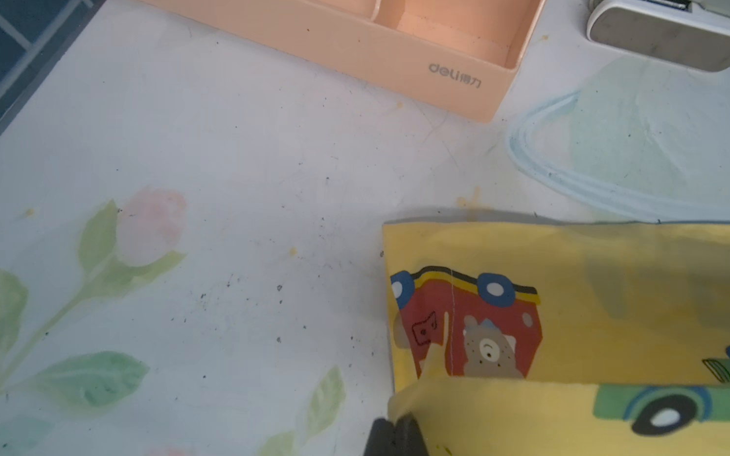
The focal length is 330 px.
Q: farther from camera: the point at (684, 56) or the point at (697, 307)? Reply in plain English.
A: From the camera's viewpoint, the farther of the point at (684, 56) and the point at (697, 307) is the point at (684, 56).
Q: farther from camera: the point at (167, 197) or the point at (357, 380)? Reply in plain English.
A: From the camera's viewpoint, the farther of the point at (167, 197) and the point at (357, 380) is the point at (167, 197).
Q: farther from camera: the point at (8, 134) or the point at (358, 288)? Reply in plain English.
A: From the camera's viewpoint, the farther of the point at (8, 134) and the point at (358, 288) is the point at (8, 134).
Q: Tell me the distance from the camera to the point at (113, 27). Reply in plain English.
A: The point at (113, 27) has a depth from the camera of 25.9 cm.
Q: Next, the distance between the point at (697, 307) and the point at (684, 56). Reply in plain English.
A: The point at (697, 307) and the point at (684, 56) sit about 17.3 cm from each other.
